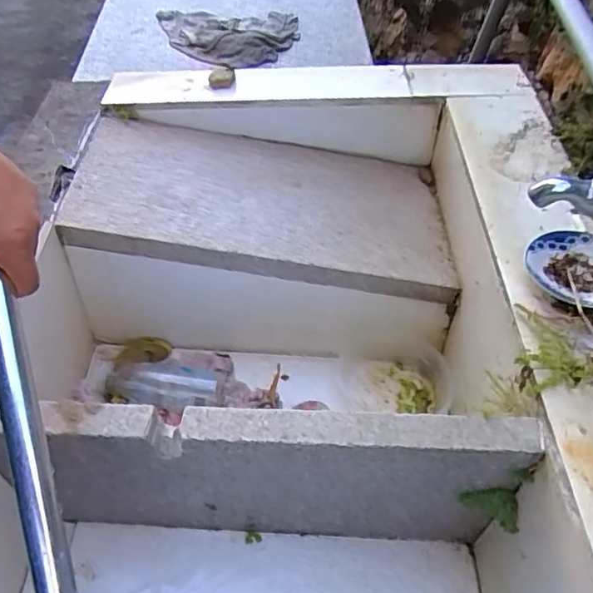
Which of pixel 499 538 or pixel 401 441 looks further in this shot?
pixel 499 538

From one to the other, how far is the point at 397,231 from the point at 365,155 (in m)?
0.17

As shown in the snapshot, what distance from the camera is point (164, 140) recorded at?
0.80 m

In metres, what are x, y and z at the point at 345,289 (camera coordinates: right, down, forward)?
(0.061, -0.010, 0.714)

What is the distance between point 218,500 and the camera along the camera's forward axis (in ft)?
1.81

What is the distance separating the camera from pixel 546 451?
454 millimetres

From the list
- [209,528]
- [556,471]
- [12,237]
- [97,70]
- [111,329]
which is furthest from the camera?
[97,70]

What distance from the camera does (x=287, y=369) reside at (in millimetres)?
788

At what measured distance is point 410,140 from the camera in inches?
33.06

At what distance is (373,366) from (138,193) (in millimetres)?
405

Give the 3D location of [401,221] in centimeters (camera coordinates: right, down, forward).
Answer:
(14.3, -10.3, 77.8)

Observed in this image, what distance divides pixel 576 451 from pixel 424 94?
54.4 cm

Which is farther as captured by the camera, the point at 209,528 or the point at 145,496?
the point at 209,528

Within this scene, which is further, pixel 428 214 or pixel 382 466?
pixel 428 214

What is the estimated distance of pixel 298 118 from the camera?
0.82 meters

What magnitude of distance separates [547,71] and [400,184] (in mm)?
239

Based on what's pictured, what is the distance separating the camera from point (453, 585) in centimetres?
60.7

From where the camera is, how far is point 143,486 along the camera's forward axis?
1.747 ft

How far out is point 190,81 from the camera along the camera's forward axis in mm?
839

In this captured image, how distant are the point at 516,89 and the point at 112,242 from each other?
1.957ft

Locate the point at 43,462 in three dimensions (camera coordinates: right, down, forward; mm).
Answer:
(-163, 107, 338)

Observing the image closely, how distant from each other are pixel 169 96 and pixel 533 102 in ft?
1.73

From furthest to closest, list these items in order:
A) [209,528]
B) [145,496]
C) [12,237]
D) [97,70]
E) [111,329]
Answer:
[97,70], [111,329], [209,528], [145,496], [12,237]
